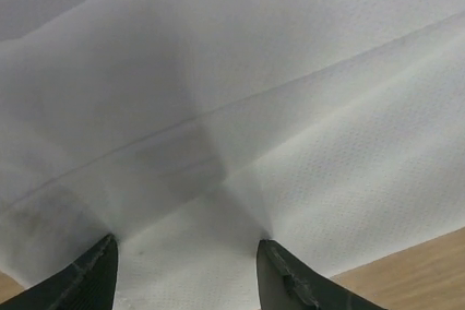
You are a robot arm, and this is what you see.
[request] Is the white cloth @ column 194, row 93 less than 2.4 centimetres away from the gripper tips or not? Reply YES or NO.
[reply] NO
